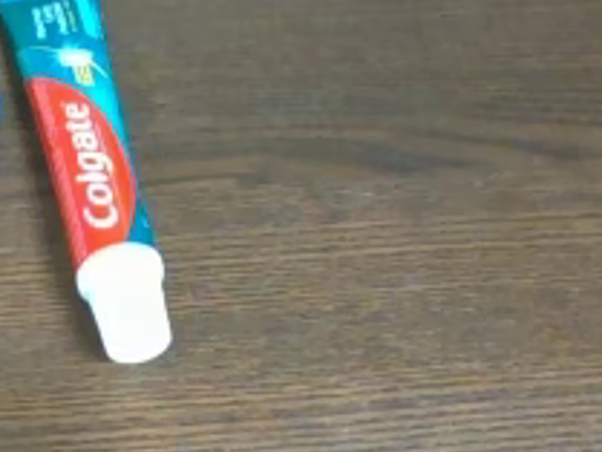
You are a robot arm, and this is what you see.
Comparing how far the spot at (70, 421) and the spot at (442, 70) are from the camera, the farther is the spot at (442, 70).
The distance separating the spot at (47, 323) and the spot at (260, 4) is roughly 14.5cm.
The distance between the lens and the spot at (551, 41) is 33.6cm.
The actual distance between the spot at (589, 113) and the spot at (442, 70) is close to 4.5cm.
Of the spot at (511, 15) and the spot at (47, 323), the camera is closer to the spot at (47, 323).
